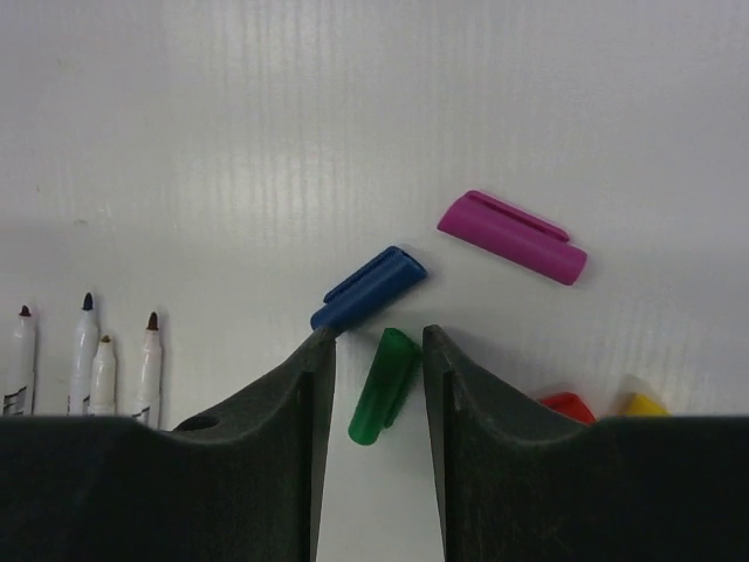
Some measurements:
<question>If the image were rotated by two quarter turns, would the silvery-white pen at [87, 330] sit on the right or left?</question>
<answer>right</answer>
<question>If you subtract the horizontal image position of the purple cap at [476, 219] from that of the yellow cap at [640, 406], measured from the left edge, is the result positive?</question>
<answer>yes</answer>
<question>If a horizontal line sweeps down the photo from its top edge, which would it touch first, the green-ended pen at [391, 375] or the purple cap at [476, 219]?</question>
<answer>the purple cap</answer>
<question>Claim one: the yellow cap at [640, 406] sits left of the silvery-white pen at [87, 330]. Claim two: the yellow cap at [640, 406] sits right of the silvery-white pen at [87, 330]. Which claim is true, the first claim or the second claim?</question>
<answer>the second claim</answer>
